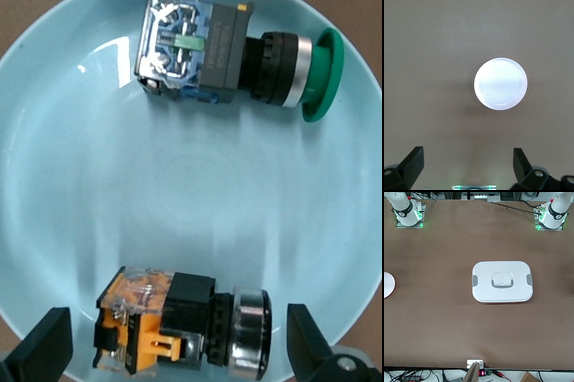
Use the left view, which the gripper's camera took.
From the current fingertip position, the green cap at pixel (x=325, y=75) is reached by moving 2.3 inches to the right, 4.1 inches up and 0.4 inches back.
